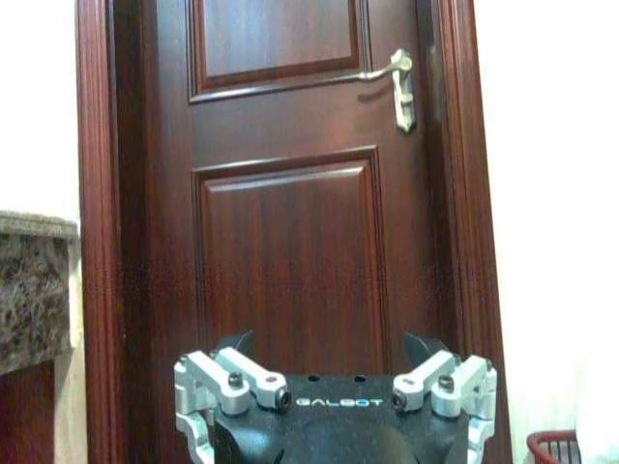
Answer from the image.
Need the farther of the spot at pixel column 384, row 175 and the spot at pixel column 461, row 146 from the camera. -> spot at pixel column 384, row 175
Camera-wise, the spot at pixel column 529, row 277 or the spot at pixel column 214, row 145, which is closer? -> spot at pixel column 529, row 277
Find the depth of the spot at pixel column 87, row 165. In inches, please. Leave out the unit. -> 26.1
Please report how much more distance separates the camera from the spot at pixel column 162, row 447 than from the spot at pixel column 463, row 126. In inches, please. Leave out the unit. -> 4.7
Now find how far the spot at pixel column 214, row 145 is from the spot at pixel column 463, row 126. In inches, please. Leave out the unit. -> 22.2
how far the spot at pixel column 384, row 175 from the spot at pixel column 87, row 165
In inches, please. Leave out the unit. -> 25.7
